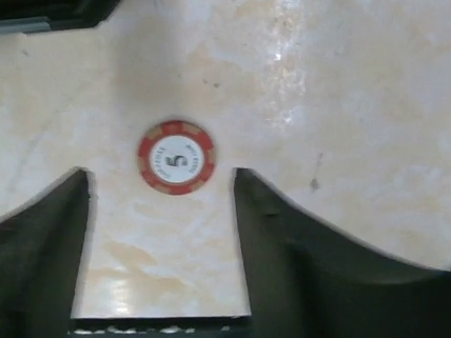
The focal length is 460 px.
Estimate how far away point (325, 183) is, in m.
0.24
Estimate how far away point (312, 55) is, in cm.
21.7
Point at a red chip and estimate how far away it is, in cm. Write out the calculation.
Position in the image: (177, 151)
Edge pixels: (138, 157), (215, 157)
Span in pixels = 215 - 138 = 77 px
True span ≈ 3.9 cm
Depth = focal length × true span / span in pixels = 460 × 3.9 / 77 = 23.3 cm
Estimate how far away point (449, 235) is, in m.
0.25
